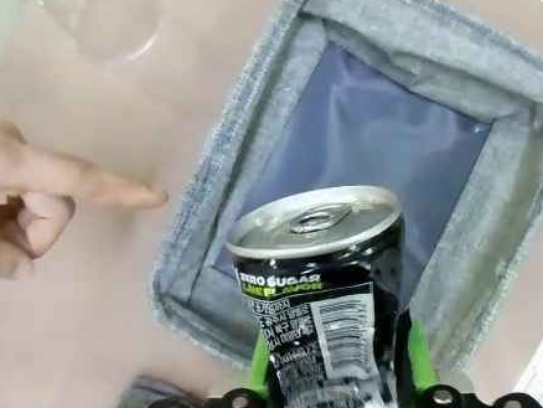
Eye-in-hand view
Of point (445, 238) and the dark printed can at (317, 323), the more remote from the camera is point (445, 238).
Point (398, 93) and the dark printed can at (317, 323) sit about 29 centimeters from each other.
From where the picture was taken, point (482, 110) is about 34 centimeters away.
